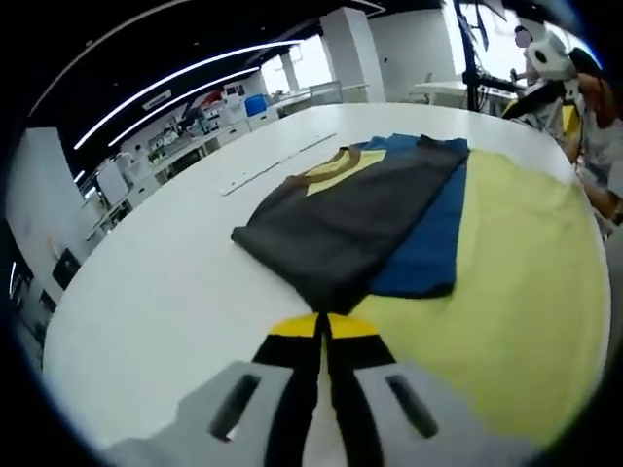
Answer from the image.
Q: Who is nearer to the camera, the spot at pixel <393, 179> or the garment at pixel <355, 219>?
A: garment at pixel <355, 219>
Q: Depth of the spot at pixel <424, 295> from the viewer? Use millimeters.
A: 122
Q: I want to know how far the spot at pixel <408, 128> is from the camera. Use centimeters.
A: 39.3
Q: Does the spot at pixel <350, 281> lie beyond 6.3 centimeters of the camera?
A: Yep.
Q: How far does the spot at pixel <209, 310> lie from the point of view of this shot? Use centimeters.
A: 15.8
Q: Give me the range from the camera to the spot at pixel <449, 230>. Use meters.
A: 0.157
